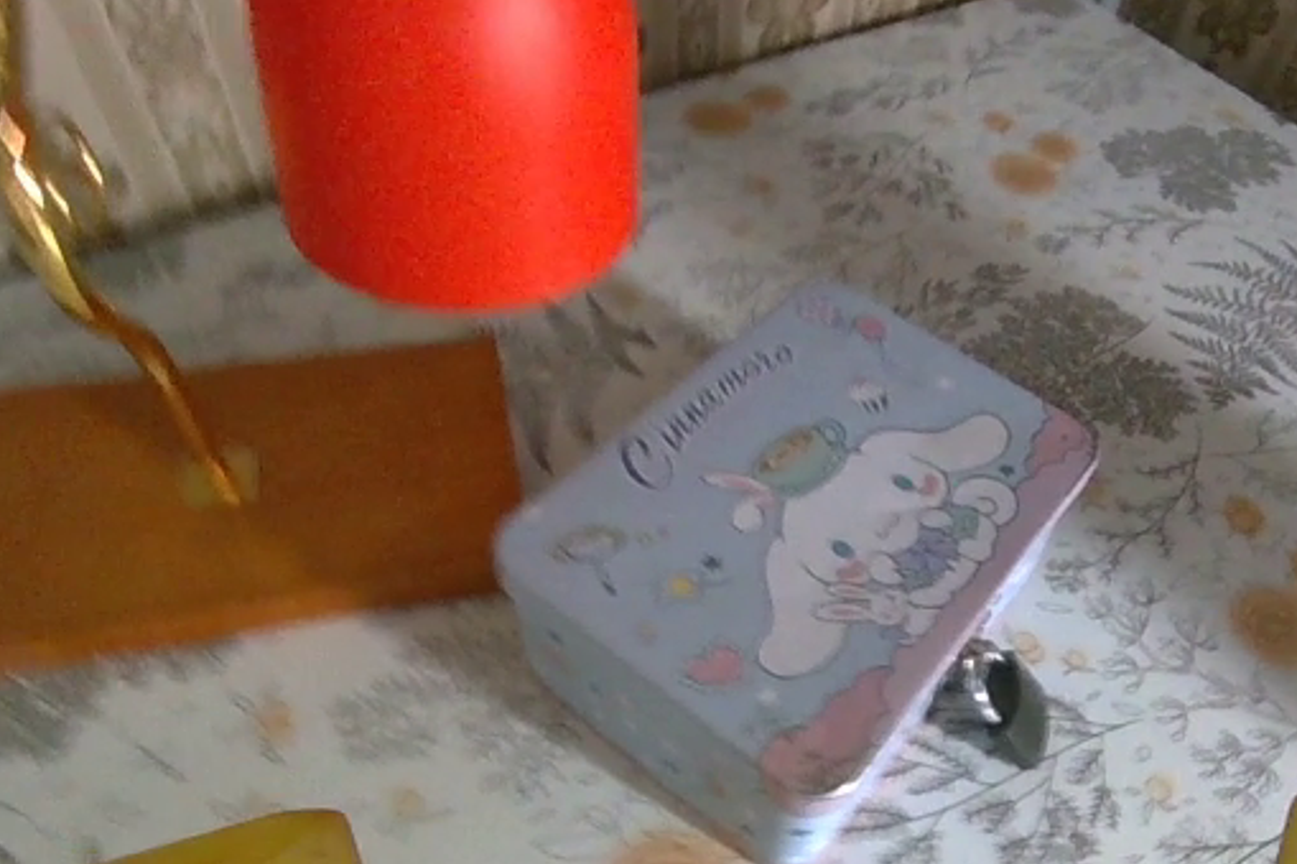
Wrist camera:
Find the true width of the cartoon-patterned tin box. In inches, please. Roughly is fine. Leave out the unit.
5

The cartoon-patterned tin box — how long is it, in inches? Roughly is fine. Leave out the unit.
7

